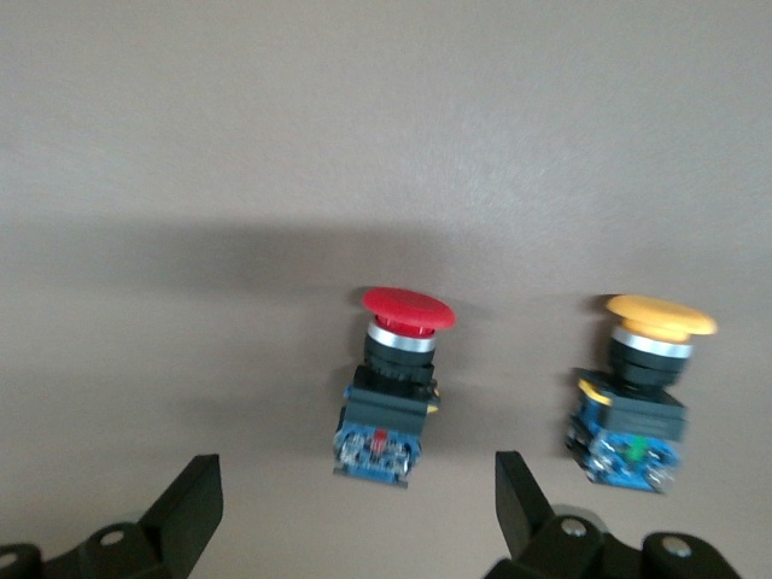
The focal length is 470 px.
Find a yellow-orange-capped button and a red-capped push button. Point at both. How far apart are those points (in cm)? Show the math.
Yellow-orange-capped button: at (655, 319), depth ≈ 18.0 cm
Red-capped push button: at (405, 313), depth ≈ 17.9 cm
Offset across the image ≈ 9.7 cm
Depth offset = 18.0 - 17.9 = 0.1 cm
Straight-line distance = √(offset across the image² + depth offset²) = √(9.7² + 0.1²) = 9.7 cm
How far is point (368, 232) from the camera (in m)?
0.202
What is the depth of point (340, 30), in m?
0.187
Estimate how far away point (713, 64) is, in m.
0.189
